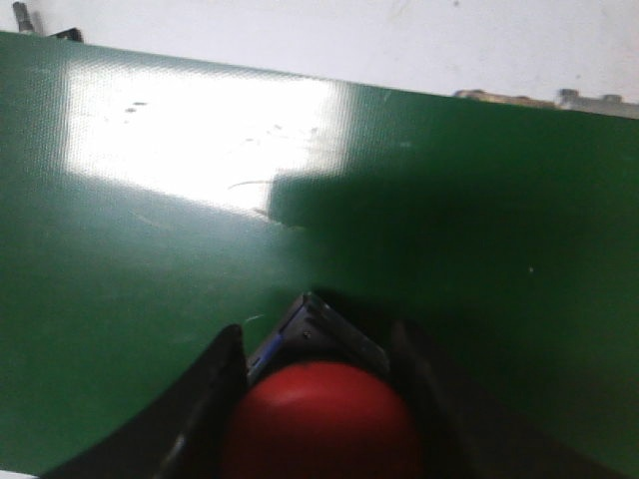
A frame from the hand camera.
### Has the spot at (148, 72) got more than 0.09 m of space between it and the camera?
yep

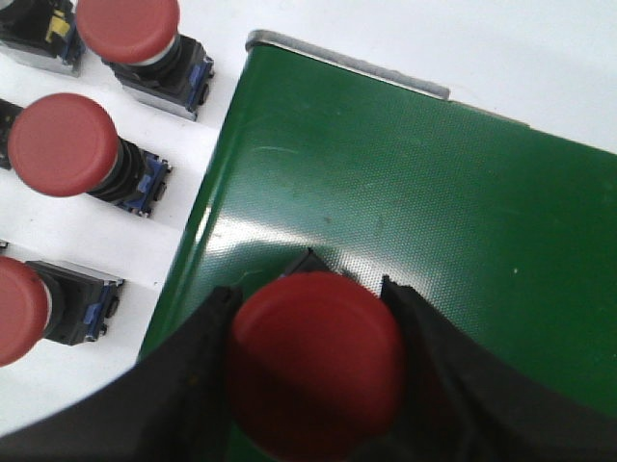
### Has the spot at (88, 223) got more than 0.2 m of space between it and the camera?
yep

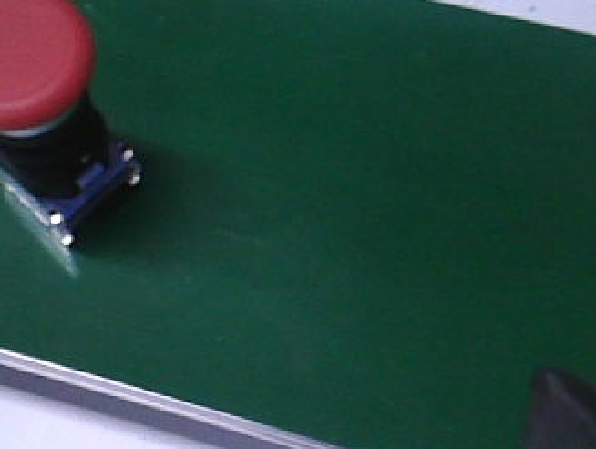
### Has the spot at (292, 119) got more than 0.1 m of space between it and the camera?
yep

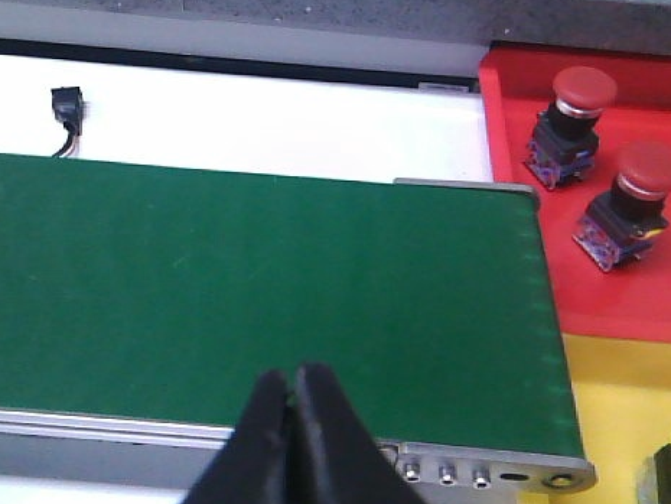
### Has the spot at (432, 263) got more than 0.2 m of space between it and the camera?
yep

